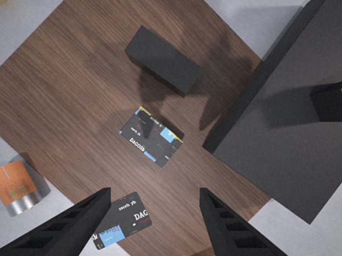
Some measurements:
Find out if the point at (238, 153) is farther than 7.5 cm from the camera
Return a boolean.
true

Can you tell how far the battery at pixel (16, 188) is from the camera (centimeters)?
The depth is 19.7 cm.

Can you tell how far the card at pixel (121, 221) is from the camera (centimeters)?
Close to 22.8 cm.

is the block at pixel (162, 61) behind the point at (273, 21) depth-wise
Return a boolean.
false

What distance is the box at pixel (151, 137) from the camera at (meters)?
The camera is 0.202 m from the box at pixel (151, 137).

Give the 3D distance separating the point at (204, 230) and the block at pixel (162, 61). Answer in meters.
That's roughly 0.235 m.

